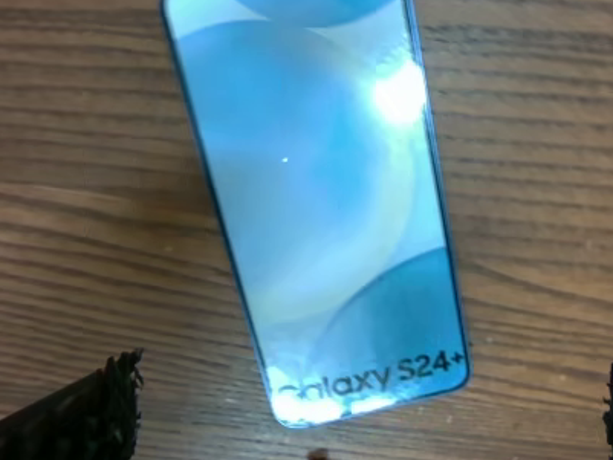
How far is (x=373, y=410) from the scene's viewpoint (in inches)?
7.28

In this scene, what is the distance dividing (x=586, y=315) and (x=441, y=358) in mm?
62

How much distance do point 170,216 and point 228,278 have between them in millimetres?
29

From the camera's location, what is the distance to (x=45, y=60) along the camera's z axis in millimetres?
168

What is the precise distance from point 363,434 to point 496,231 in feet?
0.315

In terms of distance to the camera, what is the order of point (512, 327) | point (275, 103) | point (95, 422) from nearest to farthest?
1. point (95, 422)
2. point (275, 103)
3. point (512, 327)

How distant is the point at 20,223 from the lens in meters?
0.182

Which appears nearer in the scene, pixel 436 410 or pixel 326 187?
pixel 326 187

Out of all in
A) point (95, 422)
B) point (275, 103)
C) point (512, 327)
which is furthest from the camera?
point (512, 327)

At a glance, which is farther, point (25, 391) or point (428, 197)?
point (25, 391)

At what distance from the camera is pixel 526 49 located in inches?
6.31

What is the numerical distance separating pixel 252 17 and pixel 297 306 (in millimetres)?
95

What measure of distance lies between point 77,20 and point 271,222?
87 millimetres

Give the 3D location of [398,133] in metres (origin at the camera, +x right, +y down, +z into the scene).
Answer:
(0.030, -0.032, 0.160)

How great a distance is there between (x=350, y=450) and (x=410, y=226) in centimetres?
9.6

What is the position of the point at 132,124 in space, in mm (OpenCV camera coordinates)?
(-56, -35, 172)

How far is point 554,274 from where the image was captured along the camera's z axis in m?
0.179

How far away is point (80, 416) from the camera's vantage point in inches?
3.32

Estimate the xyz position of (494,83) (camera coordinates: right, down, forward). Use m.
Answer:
(0.065, -0.051, 0.163)

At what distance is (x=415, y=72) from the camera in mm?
155

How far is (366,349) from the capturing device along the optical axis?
0.179 m

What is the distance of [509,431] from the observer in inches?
7.69

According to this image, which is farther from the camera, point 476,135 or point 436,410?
point 436,410
